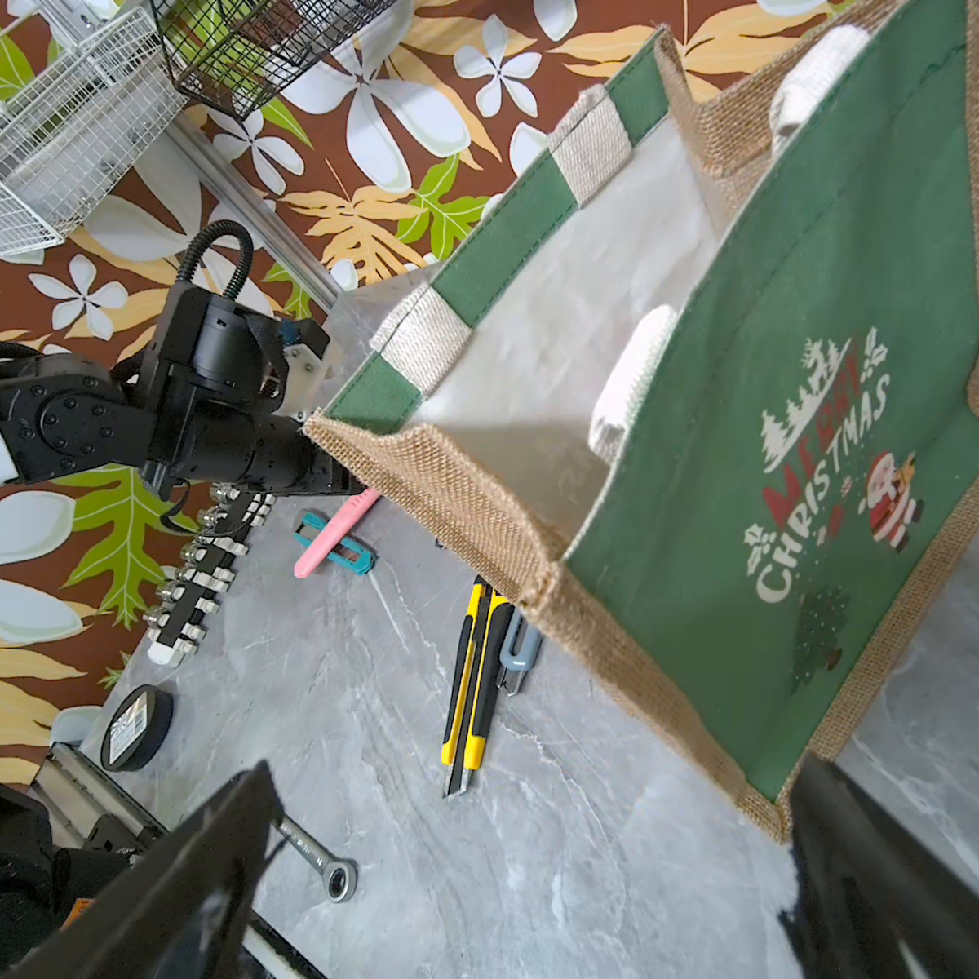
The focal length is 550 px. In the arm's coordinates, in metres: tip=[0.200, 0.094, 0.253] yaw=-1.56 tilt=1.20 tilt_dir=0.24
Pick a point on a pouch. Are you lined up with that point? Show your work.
Pouch: pixel (798, 425)
Spot straight below the gripper: (783, 901)
Error right in the image: about 0.068 m
Error up in the image: about 0.123 m
Image right, in the arm's axes = (cos(yaw), sin(yaw)) = (cos(-1.56), sin(-1.56)) = (0.011, -1.000)
Image up, in the arm's axes = (-sin(yaw), cos(yaw)) = (1.000, 0.011)
Move = error right * image right + error up * image up = 0.068 * (0.011, -1.000) + 0.123 * (1.000, 0.011) = (0.124, -0.067) m
Goal = tip + move = (0.200, 0.094) + (0.124, -0.067) = (0.324, 0.027) m
Distance to move = sqrt(0.124^2 + (-0.067)^2) = 0.141 m
Lined up (within 0.02 m)? 0.141 >= 0.02, so no
